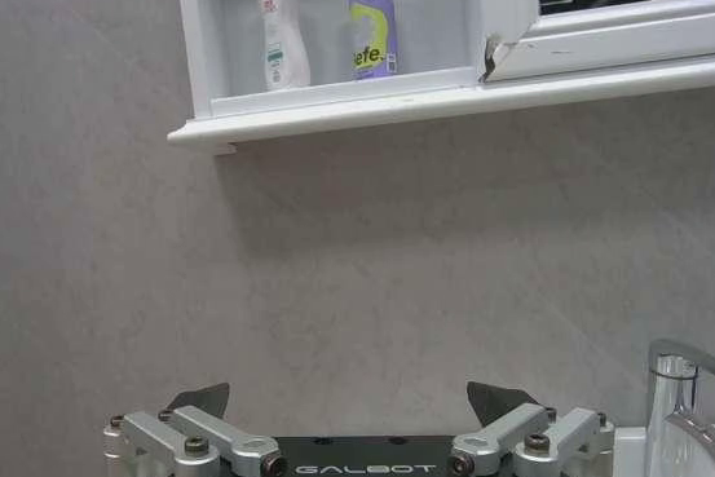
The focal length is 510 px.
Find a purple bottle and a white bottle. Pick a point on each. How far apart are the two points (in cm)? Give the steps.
Purple bottle: at (370, 3), depth ≈ 48.7 cm
White bottle: at (285, 54), depth ≈ 50.1 cm
Difference across the image ≈ 9.5 cm
Depth difference = 50.1 - 48.7 = 1.4 cm
Distance = √(difference across the image² + depth difference²) = √(9.5² + 1.4²) = 9.6 cm
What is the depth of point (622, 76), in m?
0.431
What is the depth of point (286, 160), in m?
0.590
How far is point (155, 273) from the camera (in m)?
0.632
